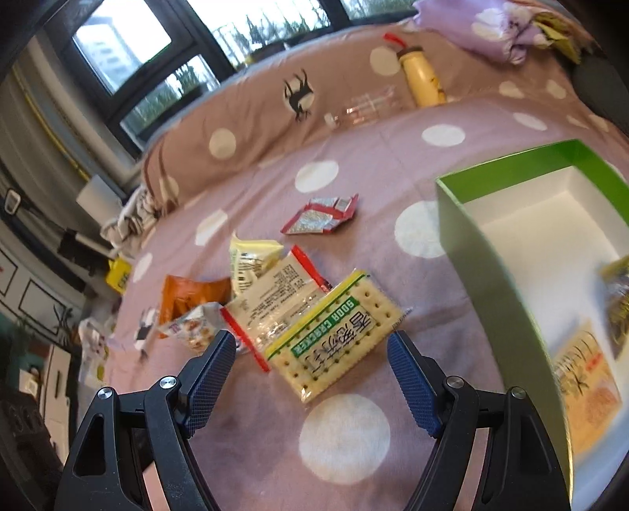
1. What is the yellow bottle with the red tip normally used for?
Holding and squeezing out sauce
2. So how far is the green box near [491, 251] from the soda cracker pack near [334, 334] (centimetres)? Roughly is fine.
12 cm.
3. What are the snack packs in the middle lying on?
They are lying on a polka-dot cloth.
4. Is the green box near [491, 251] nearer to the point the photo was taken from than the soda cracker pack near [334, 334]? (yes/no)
Yes.
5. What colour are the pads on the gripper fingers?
The pads are dark blue.
